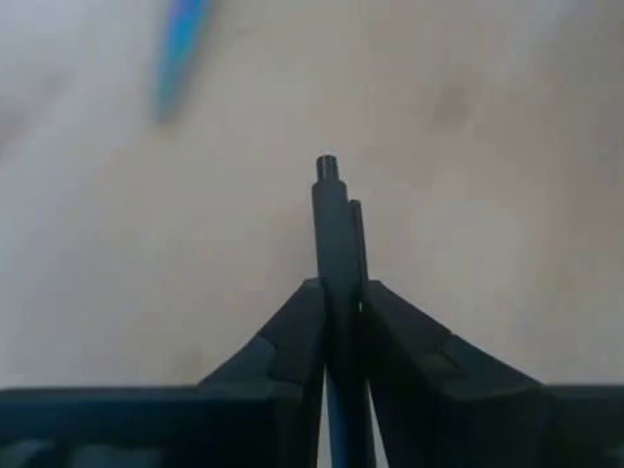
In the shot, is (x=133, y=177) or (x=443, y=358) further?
(x=133, y=177)

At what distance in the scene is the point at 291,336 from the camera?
0.07 meters

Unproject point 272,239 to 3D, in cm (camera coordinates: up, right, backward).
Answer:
(-0.2, -1.4, -14.6)

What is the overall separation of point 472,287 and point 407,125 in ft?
0.21

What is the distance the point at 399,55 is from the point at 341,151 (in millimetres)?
48

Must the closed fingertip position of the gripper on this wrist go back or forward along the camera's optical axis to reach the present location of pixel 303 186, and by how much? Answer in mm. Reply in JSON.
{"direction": "forward", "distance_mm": 42}

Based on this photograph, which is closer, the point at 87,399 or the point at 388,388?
the point at 87,399

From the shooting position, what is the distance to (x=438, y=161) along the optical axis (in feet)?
0.51

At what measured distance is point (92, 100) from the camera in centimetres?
15.9

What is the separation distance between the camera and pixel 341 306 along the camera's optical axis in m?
0.10

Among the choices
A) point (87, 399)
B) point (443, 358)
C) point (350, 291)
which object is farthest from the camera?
point (350, 291)

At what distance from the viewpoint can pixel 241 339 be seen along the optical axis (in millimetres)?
137

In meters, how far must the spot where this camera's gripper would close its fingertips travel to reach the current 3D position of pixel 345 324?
0.01

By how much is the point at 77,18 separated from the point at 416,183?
0.15 m

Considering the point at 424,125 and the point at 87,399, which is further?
the point at 424,125

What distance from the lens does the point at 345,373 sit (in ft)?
0.32

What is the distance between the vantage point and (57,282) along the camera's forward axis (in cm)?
14.1

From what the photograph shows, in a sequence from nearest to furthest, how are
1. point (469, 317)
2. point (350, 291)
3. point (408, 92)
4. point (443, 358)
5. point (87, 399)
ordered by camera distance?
1. point (87, 399)
2. point (443, 358)
3. point (350, 291)
4. point (469, 317)
5. point (408, 92)

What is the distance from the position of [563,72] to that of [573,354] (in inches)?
4.20

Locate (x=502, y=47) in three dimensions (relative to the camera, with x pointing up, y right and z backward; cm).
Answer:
(7.4, 7.6, -16.8)

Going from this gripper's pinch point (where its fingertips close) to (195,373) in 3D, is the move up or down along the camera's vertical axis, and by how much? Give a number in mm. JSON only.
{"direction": "down", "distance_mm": 26}

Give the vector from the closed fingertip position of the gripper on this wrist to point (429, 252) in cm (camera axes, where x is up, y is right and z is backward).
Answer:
(1.2, 3.2, -3.7)

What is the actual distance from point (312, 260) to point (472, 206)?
0.06 metres

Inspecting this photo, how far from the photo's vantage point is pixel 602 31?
0.17 meters

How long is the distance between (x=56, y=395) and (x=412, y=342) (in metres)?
0.05

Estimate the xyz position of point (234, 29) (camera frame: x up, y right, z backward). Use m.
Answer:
(0.082, -0.031, -0.168)

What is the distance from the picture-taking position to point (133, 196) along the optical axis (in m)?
0.15
